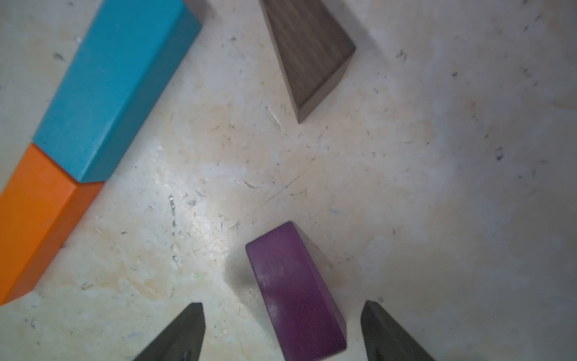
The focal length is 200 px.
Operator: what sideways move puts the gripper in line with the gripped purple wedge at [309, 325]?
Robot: From here, 1.1 cm to the right.
